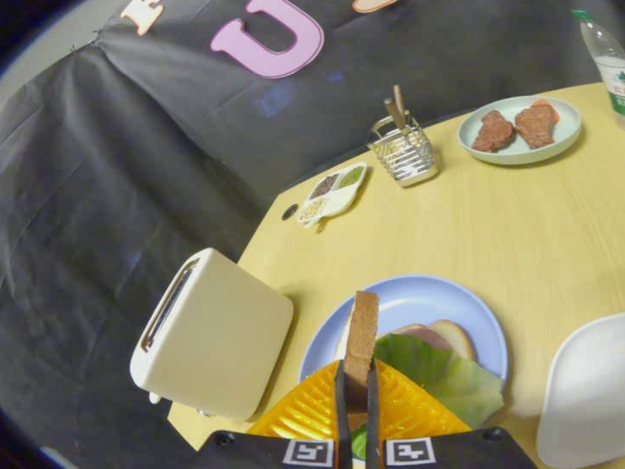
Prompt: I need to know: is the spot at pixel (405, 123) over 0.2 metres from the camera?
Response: Yes.

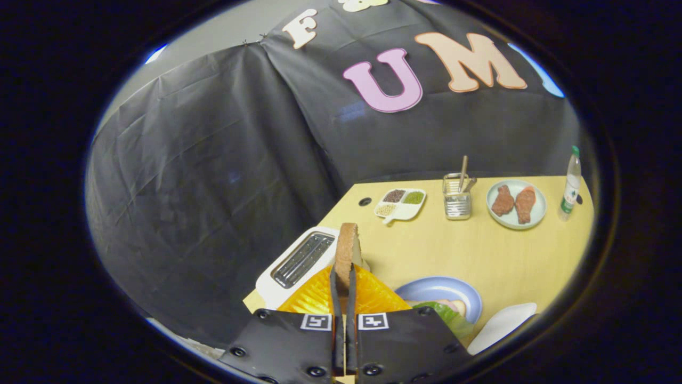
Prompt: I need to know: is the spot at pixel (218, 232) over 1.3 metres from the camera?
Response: No.

